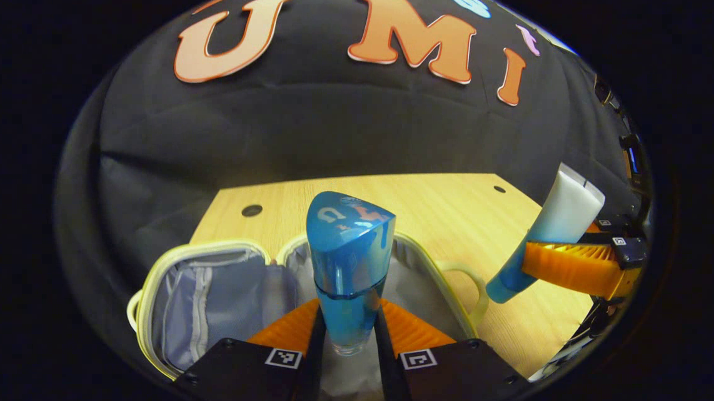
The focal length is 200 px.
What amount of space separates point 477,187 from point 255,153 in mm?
809

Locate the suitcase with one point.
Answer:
[158,284]

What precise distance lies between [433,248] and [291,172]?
0.452 metres

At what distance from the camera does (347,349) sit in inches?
4.78

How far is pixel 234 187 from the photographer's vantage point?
0.543 m

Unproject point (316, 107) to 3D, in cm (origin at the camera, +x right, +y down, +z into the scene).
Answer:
(-9.9, -26.7, 44.4)

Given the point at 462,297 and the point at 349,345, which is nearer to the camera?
the point at 349,345

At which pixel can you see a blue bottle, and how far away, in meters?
(348, 265), 0.074 meters

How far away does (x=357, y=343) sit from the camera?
0.382 ft

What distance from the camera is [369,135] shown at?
54.1cm

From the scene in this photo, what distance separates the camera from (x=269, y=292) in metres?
0.218

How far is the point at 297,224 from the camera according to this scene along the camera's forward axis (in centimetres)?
46.6

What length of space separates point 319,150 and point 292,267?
0.371 metres

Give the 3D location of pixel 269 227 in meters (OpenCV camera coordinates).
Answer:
(-0.211, 0.072, 0.447)

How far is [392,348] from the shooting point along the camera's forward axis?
7.1 centimetres

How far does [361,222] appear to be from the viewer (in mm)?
76

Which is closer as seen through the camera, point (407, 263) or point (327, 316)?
point (327, 316)

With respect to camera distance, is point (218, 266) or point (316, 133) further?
point (316, 133)

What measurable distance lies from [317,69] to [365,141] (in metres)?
0.267
